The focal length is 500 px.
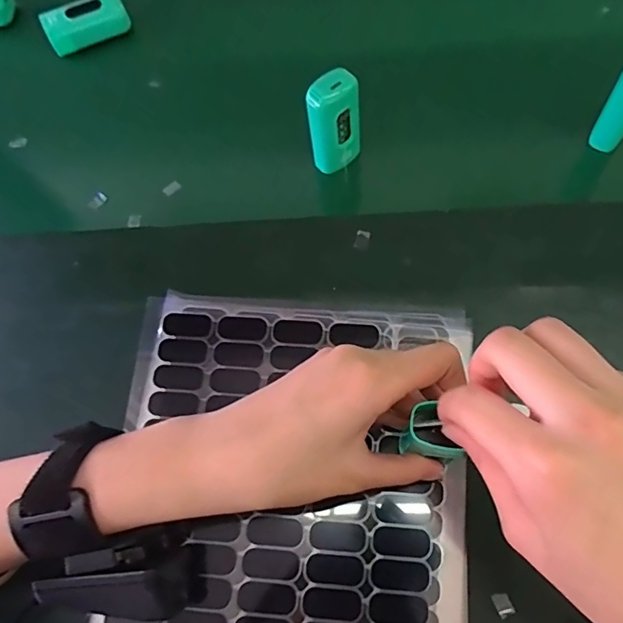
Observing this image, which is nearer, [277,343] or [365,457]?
[365,457]

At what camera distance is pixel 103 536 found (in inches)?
8.70

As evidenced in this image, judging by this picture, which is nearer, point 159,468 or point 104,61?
point 159,468

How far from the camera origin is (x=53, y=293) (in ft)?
1.160

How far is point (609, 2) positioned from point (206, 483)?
492 mm

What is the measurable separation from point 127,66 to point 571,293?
0.400m

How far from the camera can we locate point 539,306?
30.5 cm

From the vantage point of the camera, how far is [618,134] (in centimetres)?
35.6

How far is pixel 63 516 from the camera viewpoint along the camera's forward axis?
212mm

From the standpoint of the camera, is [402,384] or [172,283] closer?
[402,384]

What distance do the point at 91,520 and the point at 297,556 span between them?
10.7cm

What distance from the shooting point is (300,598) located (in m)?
0.255

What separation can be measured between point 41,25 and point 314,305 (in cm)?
33.9

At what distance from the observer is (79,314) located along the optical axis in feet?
1.139

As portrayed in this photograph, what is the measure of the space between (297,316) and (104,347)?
0.406 ft

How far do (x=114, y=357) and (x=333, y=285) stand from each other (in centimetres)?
14.5

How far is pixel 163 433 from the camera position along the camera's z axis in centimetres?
22.8

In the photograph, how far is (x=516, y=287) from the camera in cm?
31.4

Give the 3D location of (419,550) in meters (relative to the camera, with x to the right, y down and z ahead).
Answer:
(0.058, 0.130, 0.257)

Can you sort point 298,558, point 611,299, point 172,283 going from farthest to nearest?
point 172,283 > point 611,299 > point 298,558

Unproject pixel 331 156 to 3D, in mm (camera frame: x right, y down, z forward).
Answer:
(16, -109, 372)

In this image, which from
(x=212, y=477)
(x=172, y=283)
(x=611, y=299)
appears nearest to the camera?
(x=212, y=477)

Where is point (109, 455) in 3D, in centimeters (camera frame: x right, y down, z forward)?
(-8.8, 6.4, 22.4)
